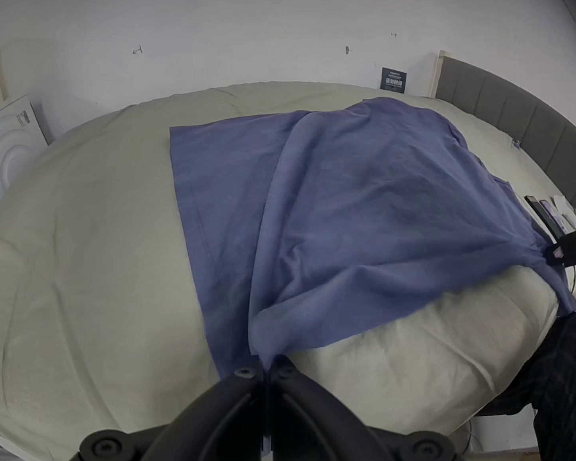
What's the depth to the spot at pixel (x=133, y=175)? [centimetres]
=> 28.5
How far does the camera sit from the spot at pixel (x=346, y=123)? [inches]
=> 14.4
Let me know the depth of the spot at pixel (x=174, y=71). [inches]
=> 31.2
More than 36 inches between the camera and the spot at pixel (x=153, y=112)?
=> Nope
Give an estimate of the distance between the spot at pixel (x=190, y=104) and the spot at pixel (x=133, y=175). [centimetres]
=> 41.4
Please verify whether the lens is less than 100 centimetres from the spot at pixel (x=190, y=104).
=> Yep
